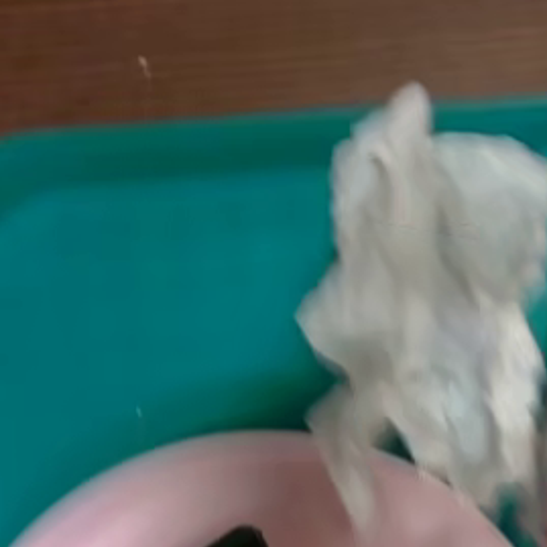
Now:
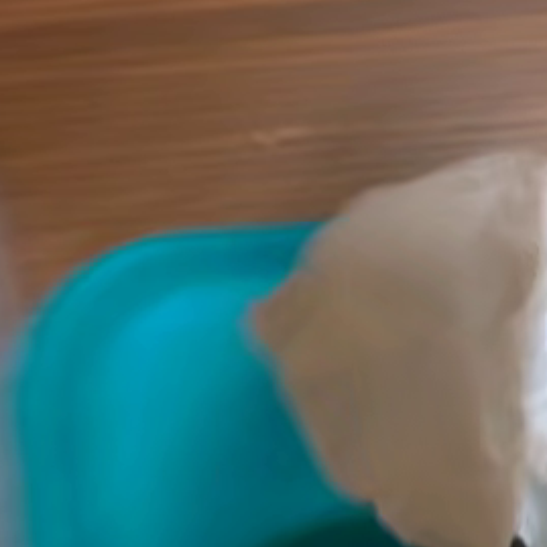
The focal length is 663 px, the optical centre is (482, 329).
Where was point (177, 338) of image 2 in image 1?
[45, 230]
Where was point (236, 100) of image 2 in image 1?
[101, 33]
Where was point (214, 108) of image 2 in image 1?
[82, 39]
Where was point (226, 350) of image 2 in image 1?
[88, 240]
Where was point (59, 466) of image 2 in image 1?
out of view
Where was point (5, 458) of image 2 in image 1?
out of view
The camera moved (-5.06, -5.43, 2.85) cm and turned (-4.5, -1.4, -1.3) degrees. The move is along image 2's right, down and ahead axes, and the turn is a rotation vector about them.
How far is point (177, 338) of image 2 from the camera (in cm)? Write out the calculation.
In image 1: (45, 230)
Lens distortion: small
Without the rotation = (45, 230) rotated by (4.5, 1.4, 1.3) degrees = (64, 168)
Parallax in y = 168 - 338 = -170 px
Pixels from centre = 168 - 329 = -161 px
Depth = (focal length × move down - pixels from centre × move ahead) / parallax = (663 × (-5.43) - (-161) × 2.85) / (-170) = (-3600.09 - (-458.85)) / (-170) = -3141.24 / (-170) = 18.5 cm
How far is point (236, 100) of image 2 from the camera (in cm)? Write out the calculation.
In image 1: (101, 33)
Lens distortion: small
Without the rotation = (101, 33) rotated by (4.5, 1.4, 1.3) degrees = (115, -36)
Parallax in y = -36 - 100 = -136 px
Pixels from centre = -36 - 329 = -365 px
Depth = (focal length × move down - pixels from centre × move ahead) / parallax = (663 × (-5.43) - (-365) × 2.85) / (-136) = (-3600.09 - (-1040.25)) / (-136) = -2559.84 / (-136) = 18.8 cm
